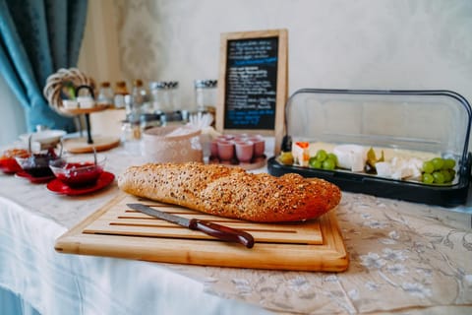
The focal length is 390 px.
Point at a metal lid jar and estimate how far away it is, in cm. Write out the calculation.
Location: (164, 95)
Opposite edges: (162, 81), (166, 112)
Apparent size = sqrt((166 - 162)^2 + (112 - 81)^2) = 31 px
Physical size: about 10.3 cm
Depth = focal length * physical size / apparent size = 390 * 10.3 / 31 = 129.6 cm
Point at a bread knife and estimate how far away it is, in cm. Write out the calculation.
Location: (200, 225)
Opposite edges: (127, 204), (253, 241)
Apparent size = sqrt((253 - 127)^2 + (241 - 204)^2) = 131 px
Physical size: about 20.2 cm
Depth = focal length * physical size / apparent size = 390 * 20.2 / 131 = 60.1 cm
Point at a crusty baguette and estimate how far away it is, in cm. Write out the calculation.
Location: (232, 192)
Opposite edges: (118, 178), (338, 202)
Apparent size = sqrt((338 - 118)^2 + (202 - 178)^2) = 221 px
Physical size: about 38.4 cm
Depth = focal length * physical size / apparent size = 390 * 38.4 / 221 = 67.8 cm
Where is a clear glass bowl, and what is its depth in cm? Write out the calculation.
Location: (78, 169)
Opposite edges: (51, 169), (103, 168)
Apparent size = sqrt((103 - 51)^2 + (169 - 168)^2) = 52 px
Physical size: about 11.2 cm
Depth = focal length * physical size / apparent size = 390 * 11.2 / 52 = 84.0 cm
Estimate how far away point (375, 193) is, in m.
0.81
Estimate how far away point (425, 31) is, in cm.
103.7
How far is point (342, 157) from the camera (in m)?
0.87
